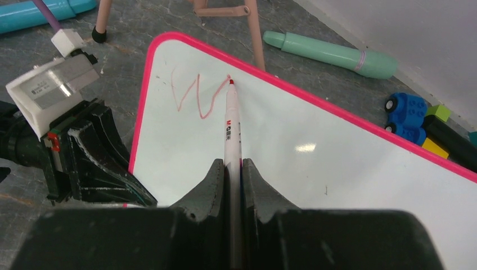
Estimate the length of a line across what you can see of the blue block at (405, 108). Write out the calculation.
Actual size ~ 5.5 cm
Opposite edges: (402, 125), (409, 95)
Size in pixels = sqrt((409 - 402)**2 + (125 - 95)**2) = 31 px
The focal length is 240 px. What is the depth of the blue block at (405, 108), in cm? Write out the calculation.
Depth = focal length * actual size / size in pixels = 240 * 5.5 / 31 = 42.6 cm
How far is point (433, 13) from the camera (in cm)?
36.4
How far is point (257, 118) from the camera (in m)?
0.200
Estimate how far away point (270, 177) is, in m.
0.228
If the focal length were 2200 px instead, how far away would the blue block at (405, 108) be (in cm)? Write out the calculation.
Depth = focal length * actual size / size in pixels = 2200 * 5.5 / 31 = 390.3 cm
